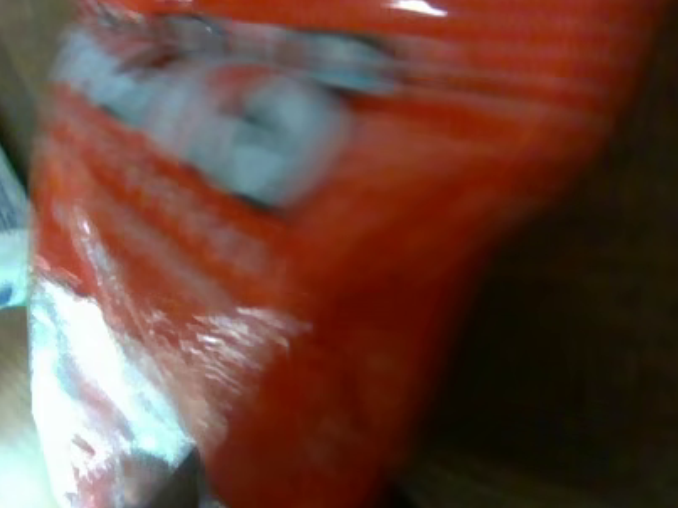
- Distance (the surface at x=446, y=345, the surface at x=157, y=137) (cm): 6.6
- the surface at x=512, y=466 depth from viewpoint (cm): 8.5
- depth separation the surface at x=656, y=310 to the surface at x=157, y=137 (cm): 3.5
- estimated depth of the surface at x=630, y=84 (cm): 6.6
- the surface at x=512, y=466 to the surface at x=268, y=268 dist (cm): 4.8
